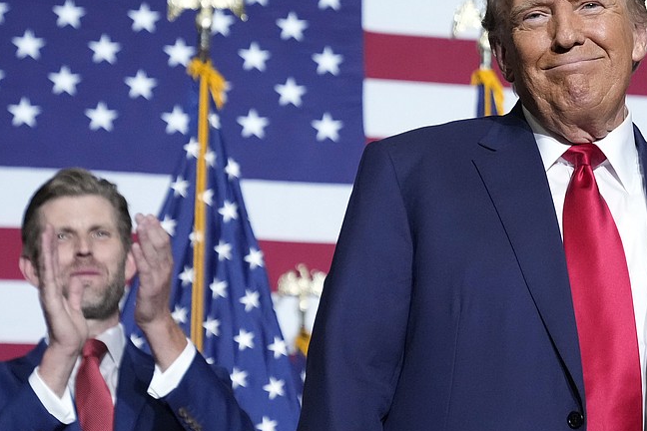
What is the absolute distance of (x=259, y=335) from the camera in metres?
3.90

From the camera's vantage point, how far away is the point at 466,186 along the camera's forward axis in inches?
73.0

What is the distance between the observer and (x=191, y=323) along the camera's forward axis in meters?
3.82

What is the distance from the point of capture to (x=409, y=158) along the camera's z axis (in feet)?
6.15

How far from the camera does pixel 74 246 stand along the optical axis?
262 centimetres

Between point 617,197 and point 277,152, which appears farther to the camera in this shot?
point 277,152

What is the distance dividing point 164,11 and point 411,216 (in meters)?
3.41

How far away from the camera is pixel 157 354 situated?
233 cm

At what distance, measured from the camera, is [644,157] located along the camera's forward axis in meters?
1.96

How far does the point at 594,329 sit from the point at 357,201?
1.19 ft

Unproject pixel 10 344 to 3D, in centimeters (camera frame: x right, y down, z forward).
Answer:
(-106, 44, 462)

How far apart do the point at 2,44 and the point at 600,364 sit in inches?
143

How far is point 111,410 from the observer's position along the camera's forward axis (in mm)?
2427

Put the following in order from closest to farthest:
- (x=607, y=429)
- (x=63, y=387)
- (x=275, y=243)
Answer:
1. (x=607, y=429)
2. (x=63, y=387)
3. (x=275, y=243)

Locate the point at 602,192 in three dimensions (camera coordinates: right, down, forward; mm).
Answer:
(400, -34, 1908)

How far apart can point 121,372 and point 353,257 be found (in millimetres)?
885

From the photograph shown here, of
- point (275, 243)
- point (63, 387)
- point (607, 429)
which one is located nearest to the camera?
point (607, 429)

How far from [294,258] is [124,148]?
722 millimetres

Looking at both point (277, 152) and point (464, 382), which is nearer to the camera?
point (464, 382)

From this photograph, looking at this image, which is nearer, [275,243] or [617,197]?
[617,197]

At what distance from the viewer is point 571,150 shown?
74.5 inches

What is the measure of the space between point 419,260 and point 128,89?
3320mm

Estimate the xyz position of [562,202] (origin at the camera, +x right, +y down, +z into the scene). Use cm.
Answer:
(34, -2, 188)
